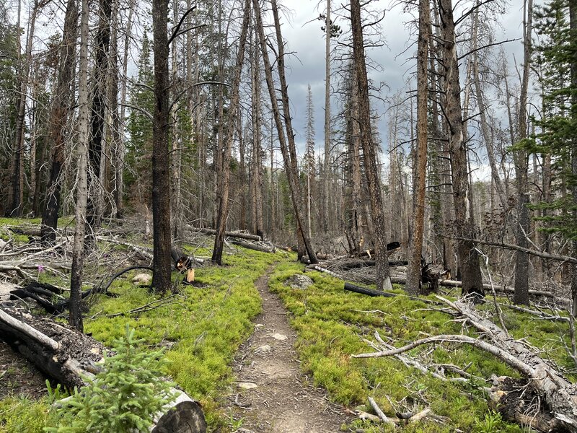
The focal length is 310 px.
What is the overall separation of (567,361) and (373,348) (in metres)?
3.08

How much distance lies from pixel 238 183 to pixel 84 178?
21.5 metres

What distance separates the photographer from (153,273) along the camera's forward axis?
26.9ft

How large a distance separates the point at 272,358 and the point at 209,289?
399 cm

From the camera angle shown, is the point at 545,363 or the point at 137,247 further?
the point at 137,247

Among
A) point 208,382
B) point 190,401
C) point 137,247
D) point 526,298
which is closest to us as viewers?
point 190,401

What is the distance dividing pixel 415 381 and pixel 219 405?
9.27 ft

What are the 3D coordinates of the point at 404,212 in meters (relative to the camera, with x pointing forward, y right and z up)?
(34.22, 12.89, 0.44)

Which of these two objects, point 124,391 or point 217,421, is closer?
point 124,391

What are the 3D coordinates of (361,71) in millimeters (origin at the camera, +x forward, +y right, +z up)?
(8977, 2125, 4198)

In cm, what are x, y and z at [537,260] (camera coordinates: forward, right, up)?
(1795, 1447, -253)

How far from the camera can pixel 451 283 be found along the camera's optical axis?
37.0 feet

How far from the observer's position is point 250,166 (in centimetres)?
3256

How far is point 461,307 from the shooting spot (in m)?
5.93

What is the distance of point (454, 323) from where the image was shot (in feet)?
22.3

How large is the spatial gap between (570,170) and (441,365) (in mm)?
8289

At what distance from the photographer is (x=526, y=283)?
9.23 meters

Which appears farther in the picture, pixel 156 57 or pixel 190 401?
pixel 156 57

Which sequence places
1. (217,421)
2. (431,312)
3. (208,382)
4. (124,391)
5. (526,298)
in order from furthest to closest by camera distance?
(526,298)
(431,312)
(208,382)
(217,421)
(124,391)

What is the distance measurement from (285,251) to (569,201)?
52.4ft

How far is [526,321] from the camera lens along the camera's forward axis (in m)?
7.50

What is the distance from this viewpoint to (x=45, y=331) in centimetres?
408

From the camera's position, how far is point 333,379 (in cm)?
461
